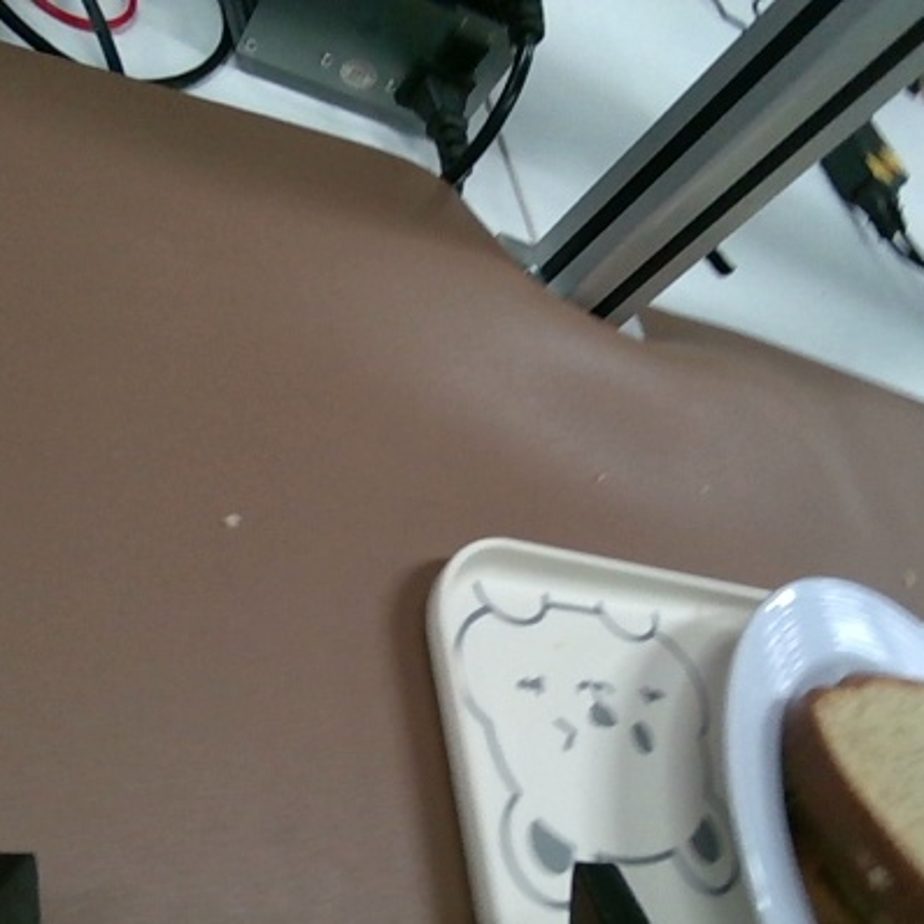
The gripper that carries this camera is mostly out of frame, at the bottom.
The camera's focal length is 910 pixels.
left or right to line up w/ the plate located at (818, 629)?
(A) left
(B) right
B
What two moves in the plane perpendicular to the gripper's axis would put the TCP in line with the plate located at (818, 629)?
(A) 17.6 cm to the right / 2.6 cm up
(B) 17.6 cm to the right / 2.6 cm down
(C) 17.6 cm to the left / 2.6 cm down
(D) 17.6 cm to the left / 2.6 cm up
A
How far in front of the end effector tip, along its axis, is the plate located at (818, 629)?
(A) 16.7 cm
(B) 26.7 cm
A
